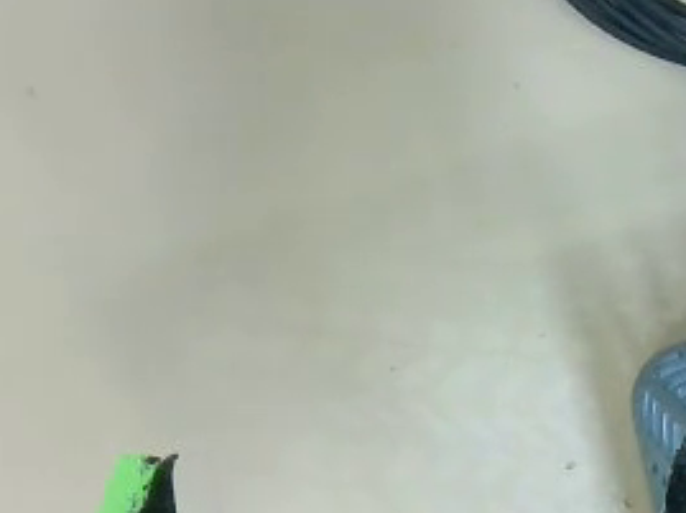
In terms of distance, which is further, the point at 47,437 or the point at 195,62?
the point at 47,437

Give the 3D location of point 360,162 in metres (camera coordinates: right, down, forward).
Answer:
(0.005, -0.030, 0.292)

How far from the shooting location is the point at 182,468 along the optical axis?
30.9 centimetres

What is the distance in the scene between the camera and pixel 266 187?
29.4 cm

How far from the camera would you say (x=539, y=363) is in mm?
300

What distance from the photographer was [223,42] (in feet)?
0.944

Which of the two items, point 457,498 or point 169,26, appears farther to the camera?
point 457,498

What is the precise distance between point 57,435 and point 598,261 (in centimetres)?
19.4

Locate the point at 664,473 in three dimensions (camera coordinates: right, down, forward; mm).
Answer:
(99, 69, 271)

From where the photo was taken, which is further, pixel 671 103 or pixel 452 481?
pixel 452 481

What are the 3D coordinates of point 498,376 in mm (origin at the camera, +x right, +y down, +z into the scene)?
(51, 40, 301)

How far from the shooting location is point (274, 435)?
30.6 centimetres

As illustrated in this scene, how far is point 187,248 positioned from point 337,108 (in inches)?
2.62

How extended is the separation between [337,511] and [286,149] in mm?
124

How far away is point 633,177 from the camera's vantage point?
0.951ft

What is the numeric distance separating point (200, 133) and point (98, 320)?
71 mm

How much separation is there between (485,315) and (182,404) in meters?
0.106

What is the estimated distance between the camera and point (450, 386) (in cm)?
30.2

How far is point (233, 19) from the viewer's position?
28.6 cm

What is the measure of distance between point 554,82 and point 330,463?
0.479 feet

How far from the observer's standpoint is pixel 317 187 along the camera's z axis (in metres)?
0.294
